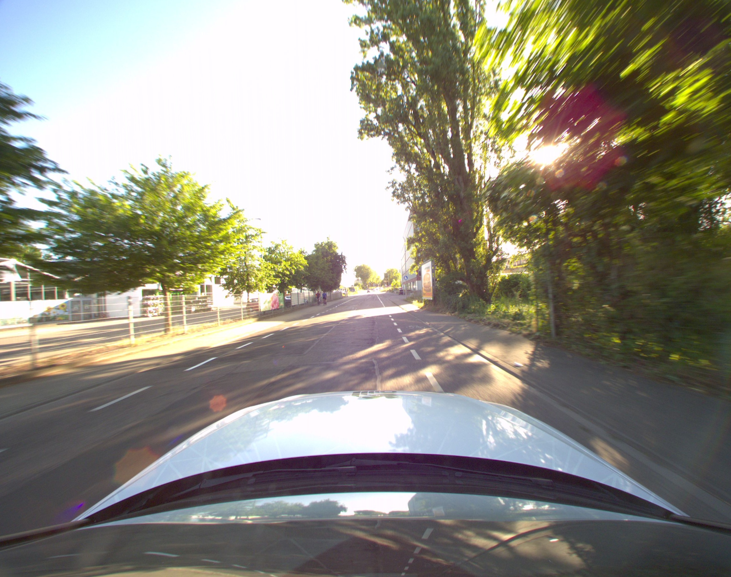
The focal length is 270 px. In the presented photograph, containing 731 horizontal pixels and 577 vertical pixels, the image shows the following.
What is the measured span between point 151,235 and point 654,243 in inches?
529

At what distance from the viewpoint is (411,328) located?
10976mm

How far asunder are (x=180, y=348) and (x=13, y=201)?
5287 millimetres

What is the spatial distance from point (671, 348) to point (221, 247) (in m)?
13.1

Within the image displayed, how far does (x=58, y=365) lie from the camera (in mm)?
6687

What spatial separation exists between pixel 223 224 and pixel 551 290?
39.8 feet

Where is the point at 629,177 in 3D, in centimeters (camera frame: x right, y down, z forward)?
(339, -141, 357)

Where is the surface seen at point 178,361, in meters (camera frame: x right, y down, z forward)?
(-4.97, 1.91, 7.09)

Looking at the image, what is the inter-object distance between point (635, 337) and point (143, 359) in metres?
11.5

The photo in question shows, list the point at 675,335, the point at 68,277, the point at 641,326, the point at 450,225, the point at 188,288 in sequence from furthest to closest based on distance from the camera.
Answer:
the point at 450,225 → the point at 188,288 → the point at 68,277 → the point at 641,326 → the point at 675,335

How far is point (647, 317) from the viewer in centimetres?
437

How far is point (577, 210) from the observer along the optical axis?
4.82 meters

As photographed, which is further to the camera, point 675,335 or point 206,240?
point 206,240

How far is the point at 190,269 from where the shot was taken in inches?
426

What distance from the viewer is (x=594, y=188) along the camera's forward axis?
12.8 feet

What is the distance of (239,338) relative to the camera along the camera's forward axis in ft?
36.8

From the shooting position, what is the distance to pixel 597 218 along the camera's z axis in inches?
212

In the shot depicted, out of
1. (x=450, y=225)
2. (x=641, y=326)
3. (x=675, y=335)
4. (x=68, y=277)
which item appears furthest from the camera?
(x=450, y=225)

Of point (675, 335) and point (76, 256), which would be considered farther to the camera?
point (76, 256)

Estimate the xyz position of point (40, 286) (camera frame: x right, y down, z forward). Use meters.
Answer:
(-10.66, -0.01, 8.83)

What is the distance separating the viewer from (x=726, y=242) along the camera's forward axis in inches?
156

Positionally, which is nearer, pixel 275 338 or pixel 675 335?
pixel 675 335

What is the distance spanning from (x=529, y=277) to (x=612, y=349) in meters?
2.88
